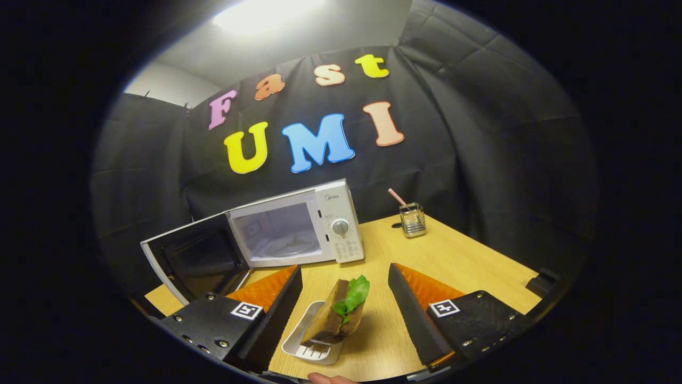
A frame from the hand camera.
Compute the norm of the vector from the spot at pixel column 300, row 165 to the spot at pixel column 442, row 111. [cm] I get 78.4 cm.
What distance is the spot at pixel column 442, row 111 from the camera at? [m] I'd say 0.651 m.
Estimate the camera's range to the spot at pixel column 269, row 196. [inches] Close to 34.3 in.
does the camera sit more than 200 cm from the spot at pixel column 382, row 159 No.
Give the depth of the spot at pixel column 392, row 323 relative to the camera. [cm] The spot at pixel column 392, row 323 sits about 19.4 cm away.
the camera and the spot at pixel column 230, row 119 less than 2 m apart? Yes.
